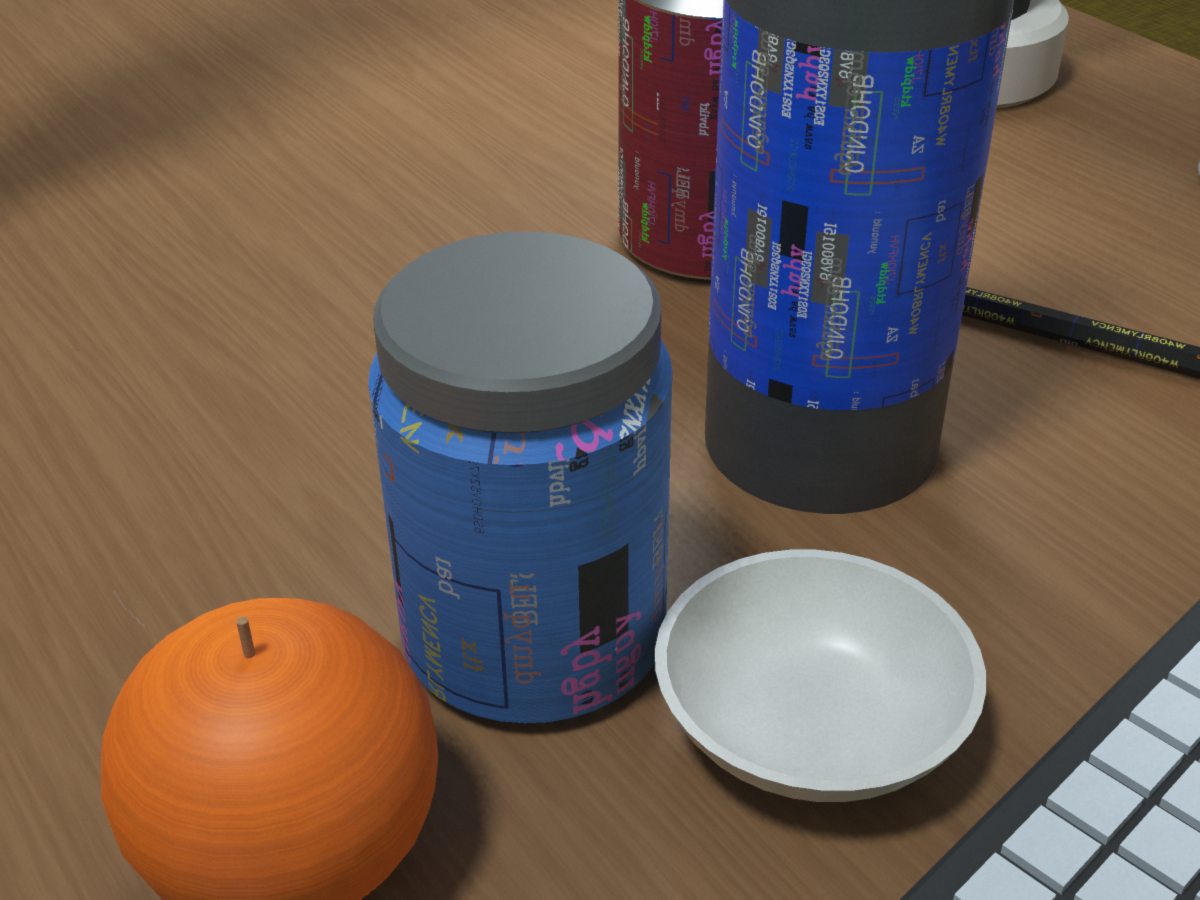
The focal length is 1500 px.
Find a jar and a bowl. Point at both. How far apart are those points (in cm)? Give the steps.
Jar: at (524, 471), depth ≈ 33.7 cm
Bowl: at (820, 674), depth ≈ 40.4 cm
Gap in the image plane ≈ 9.5 cm
Depth gap = 40.4 - 33.7 = 6.7 cm
Straight-line distance = sqrt(gap in the image plane^2 + depth gap^2) = sqrt(9.5^2 + 6.7^2) = 11.6 cm
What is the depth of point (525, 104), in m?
0.690
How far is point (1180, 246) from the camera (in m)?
0.585
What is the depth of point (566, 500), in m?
0.345
